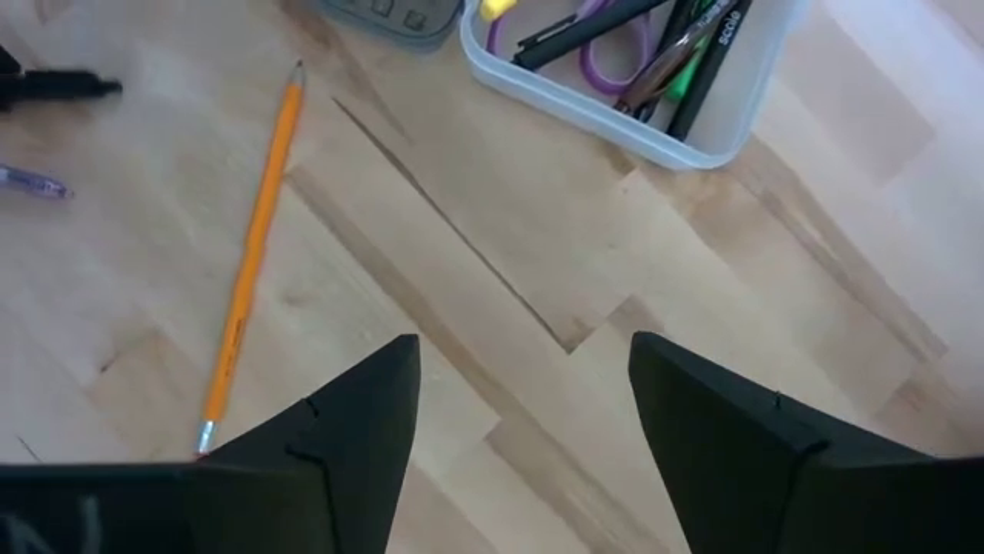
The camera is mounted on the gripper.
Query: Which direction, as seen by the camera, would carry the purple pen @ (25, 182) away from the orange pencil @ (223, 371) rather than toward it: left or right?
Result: left
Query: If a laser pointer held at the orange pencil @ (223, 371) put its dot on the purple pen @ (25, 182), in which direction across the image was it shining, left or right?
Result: left
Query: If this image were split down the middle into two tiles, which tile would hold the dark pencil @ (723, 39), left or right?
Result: right
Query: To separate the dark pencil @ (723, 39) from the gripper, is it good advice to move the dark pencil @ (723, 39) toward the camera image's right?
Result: yes
